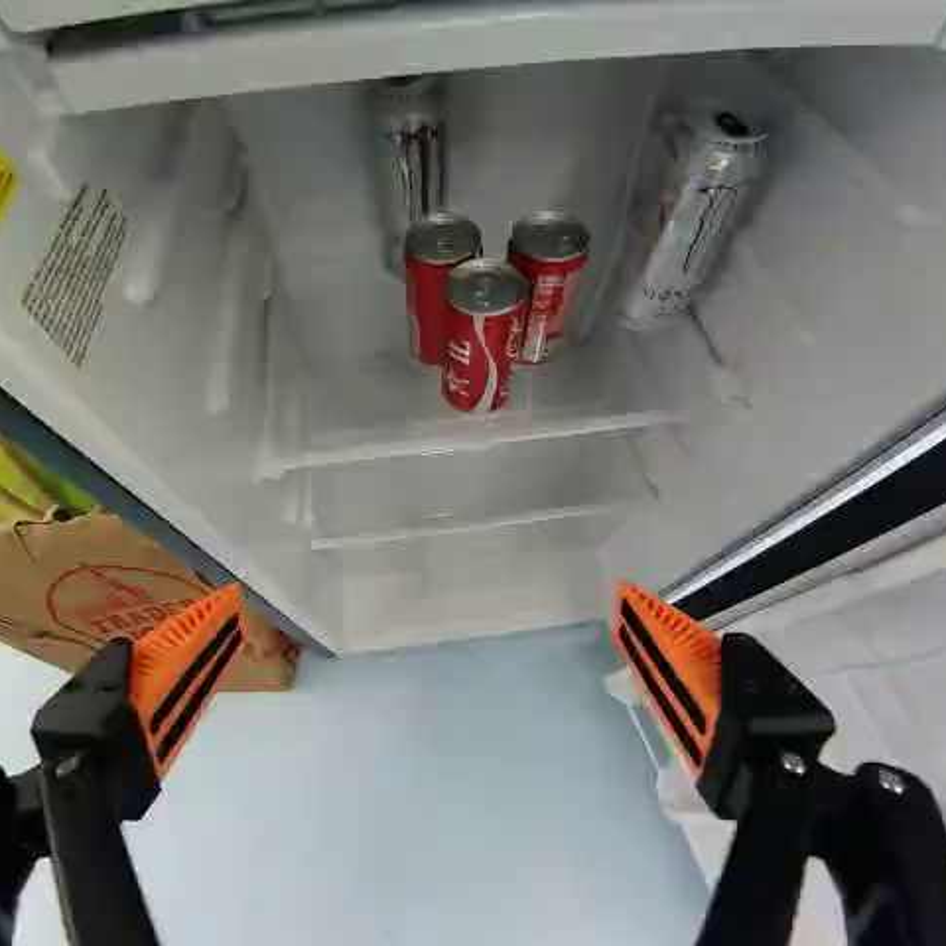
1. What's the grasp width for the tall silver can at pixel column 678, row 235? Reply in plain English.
The real-world width of the tall silver can at pixel column 678, row 235 is close to 7 centimeters.
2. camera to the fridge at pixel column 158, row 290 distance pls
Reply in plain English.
The range from the camera to the fridge at pixel column 158, row 290 is 24 centimeters.
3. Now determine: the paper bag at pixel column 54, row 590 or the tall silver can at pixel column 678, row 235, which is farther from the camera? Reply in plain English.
Checking the paper bag at pixel column 54, row 590 against the tall silver can at pixel column 678, row 235, the farther from the camera turns out to be the paper bag.
